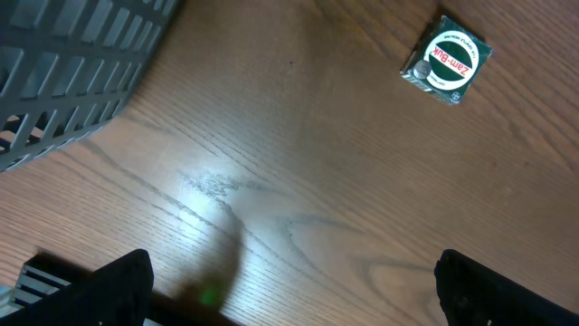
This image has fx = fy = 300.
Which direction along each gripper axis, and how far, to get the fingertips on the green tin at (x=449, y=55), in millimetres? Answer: 155 mm to the right, 41 mm up and 233 mm forward.
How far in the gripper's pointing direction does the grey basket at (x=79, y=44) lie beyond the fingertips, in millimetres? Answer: Approximately 101 mm.
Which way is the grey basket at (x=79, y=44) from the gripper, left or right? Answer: Left.
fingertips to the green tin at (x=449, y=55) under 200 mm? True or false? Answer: False.
